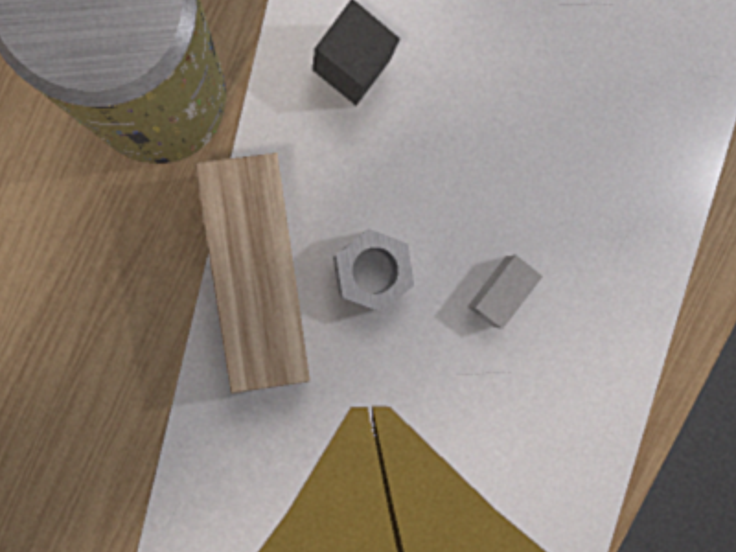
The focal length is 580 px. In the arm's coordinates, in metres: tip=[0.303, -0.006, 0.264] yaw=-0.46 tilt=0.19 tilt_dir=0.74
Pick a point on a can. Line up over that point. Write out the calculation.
Can: at (105, 23)
Where the gripper would land: (324, 341)
Error right in the image ≈ -0.080 m
Error up in the image ≈ 0.124 m
Image right, in the arm's axes = (cos(yaw), sin(yaw)) = (cos(-0.46), sin(-0.46)) = (0.896, -0.444)
Image up, in the arm's axes = (-sin(yaw), cos(yaw)) = (0.444, 0.896)
Move = error right * image right + error up * image up = -0.080 * (0.896, -0.444) + 0.124 * (0.444, 0.896) = (-0.017, 0.147) m
Target = tip + move = (0.303, -0.006) + (-0.017, 0.147) = (0.286, 0.141) m
Distance to move = sqrt((-0.017)^2 + 0.147^2) = 0.148 m
Lined up already (within 0.02 m)? 0.148 >= 0.02, so no
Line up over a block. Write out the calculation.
Block: at (253, 271)
Where the gripper would land: (324, 341)
Error right in the image ≈ -0.037 m
Error up in the image ≈ 0.039 m
Image right, in the arm's axes = (cos(yaw), sin(yaw)) = (cos(-0.46), sin(-0.46)) = (0.896, -0.444)
Image up, in the arm's axes = (-sin(yaw), cos(yaw)) = (0.444, 0.896)
Move = error right * image right + error up * image up = -0.037 * (0.896, -0.444) + 0.039 * (0.444, 0.896) = (-0.016, 0.051) m
Target = tip + move = (0.303, -0.006) + (-0.016, 0.051) = (0.287, 0.045) m
Distance to move = sqrt((-0.016)^2 + 0.051^2) = 0.053 m
Lined up already (within 0.02 m)? 0.053 >= 0.02, so no
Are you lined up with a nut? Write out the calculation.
Nut: at (396, 265)
Where the gripper would land: (324, 341)
Error right in the image ≈ 0.039 m
Error up in the image ≈ 0.041 m
Image right, in the arm's axes = (cos(yaw), sin(yaw)) = (cos(-0.46), sin(-0.46)) = (0.896, -0.444)
Image up, in the arm's axes = (-sin(yaw), cos(yaw)) = (0.444, 0.896)
Move = error right * image right + error up * image up = 0.039 * (0.896, -0.444) + 0.041 * (0.444, 0.896) = (0.053, 0.019) m
Target = tip + move = (0.303, -0.006) + (0.053, 0.019) = (0.356, 0.013) m
Distance to move = sqrt(0.053^2 + 0.019^2) = 0.056 m
Lined up (within 0.02 m)? 0.056 >= 0.02, so no
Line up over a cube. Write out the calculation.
Cube: at (354, 52)
Where the gripper would land: (324, 341)
Error right in the image ≈ 0.015 m
Error up in the image ≈ 0.145 m
Image right, in the arm's axes = (cos(yaw), sin(yaw)) = (cos(-0.46), sin(-0.46)) = (0.896, -0.444)
Image up, in the arm's axes = (-sin(yaw), cos(yaw)) = (0.444, 0.896)
Move = error right * image right + error up * image up = 0.015 * (0.896, -0.444) + 0.145 * (0.444, 0.896) = (0.078, 0.123) m
Target = tip + move = (0.303, -0.006) + (0.078, 0.123) = (0.381, 0.117) m
Distance to move = sqrt(0.078^2 + 0.123^2) = 0.146 m
Lined up already (within 0.02 m)? 0.146 >= 0.02, so no
